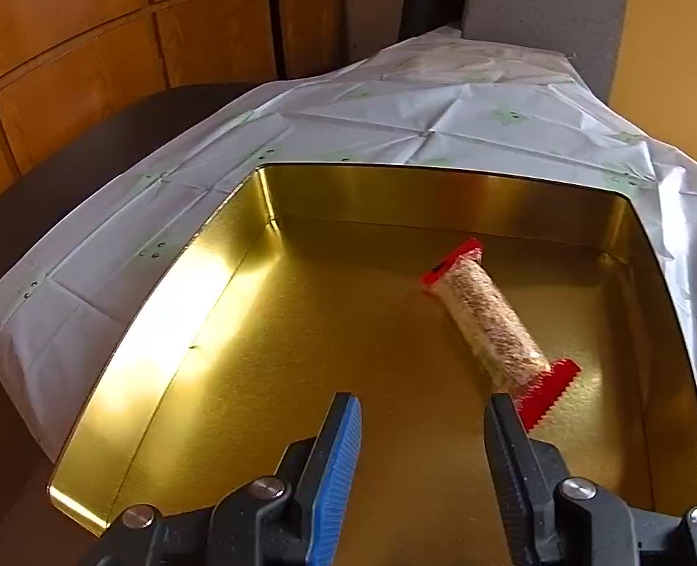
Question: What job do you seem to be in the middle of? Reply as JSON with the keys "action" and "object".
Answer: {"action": "pick up or place", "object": "wrapped snack bar"}

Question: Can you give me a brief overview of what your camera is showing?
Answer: My gripper is open above a shiny gold tray that holds a single wrapped snack bar with red ends. The tray sits on a white covering with a faint green pattern. Wooden panels and part of a yellow-orange surface can be seen in the background.

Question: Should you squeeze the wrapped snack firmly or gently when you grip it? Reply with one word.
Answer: Gently

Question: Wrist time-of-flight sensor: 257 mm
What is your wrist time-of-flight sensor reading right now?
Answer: It reads 257 mm.

Question: The point near 682,33 from the point near 503,125, distance? Answer in centimetres. Reply in plain English.
Answer: Going straight from the point near 682,33 to the point near 503,125 covers 65.2cm.

